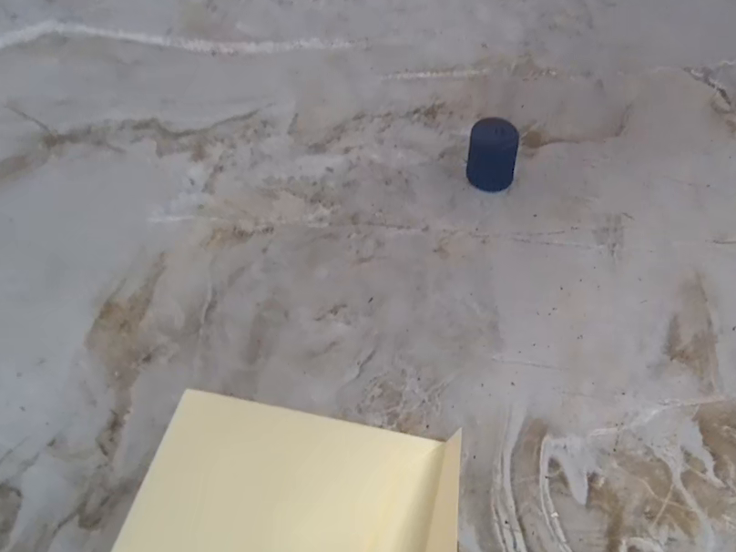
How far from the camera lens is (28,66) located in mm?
410

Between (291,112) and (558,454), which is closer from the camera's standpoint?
(558,454)

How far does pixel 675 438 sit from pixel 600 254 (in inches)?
3.91

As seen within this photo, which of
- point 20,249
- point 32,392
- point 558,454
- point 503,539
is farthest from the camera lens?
point 20,249

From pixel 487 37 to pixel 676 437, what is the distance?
0.279m

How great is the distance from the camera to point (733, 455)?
22.9 centimetres

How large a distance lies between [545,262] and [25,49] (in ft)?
1.066

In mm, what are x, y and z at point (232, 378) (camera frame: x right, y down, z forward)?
(-55, 43, 267)

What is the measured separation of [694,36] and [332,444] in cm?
36.6

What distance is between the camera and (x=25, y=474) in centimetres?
24.4

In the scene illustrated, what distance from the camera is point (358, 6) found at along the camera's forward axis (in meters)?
0.448

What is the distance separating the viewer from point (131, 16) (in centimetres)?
44.1

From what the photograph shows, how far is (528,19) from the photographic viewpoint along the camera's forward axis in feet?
1.432

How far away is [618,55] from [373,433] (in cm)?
30.0

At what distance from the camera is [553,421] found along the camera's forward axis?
0.804 feet

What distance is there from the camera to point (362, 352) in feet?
0.892

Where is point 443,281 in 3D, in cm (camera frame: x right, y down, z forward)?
(3.7, 0.5, 29.6)

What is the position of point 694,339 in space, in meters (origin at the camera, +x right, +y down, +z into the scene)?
(0.153, 0.027, 0.268)

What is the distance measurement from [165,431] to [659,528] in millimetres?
199

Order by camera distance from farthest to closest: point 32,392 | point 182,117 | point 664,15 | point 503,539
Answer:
point 664,15
point 182,117
point 32,392
point 503,539

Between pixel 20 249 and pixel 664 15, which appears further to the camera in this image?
pixel 664 15

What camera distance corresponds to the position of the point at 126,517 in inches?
9.04

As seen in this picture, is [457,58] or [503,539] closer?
[503,539]
